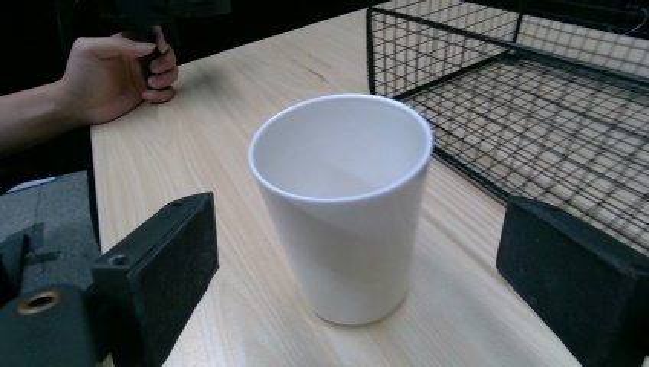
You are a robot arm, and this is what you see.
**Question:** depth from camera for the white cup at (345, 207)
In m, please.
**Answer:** 0.111 metres

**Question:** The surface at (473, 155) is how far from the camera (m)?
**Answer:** 0.271 metres

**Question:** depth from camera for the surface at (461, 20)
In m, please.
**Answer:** 0.496 metres

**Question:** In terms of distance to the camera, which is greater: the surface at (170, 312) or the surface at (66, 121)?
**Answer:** the surface at (66, 121)

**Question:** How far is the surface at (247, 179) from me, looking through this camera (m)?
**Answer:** 0.283 metres

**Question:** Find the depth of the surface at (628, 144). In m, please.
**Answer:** 0.259 metres

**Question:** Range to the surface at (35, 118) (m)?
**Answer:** 0.343 metres

